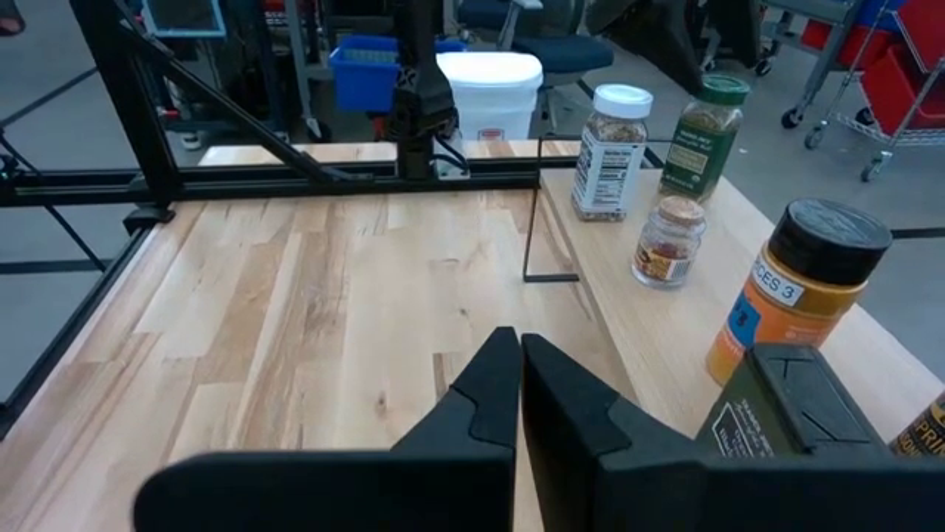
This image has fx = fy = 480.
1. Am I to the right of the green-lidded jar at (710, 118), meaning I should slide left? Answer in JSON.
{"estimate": false}
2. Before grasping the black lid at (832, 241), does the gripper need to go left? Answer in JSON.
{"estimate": false}
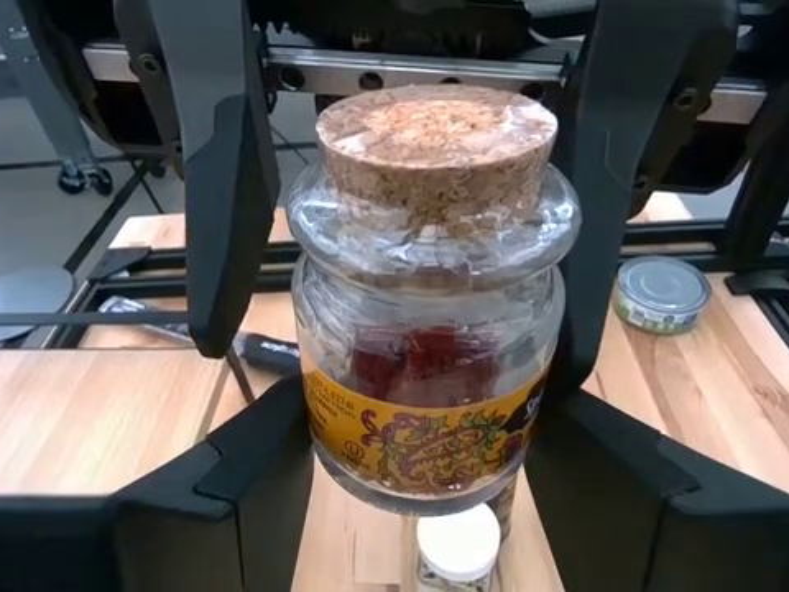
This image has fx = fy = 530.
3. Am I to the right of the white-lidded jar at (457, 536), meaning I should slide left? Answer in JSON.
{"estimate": false}
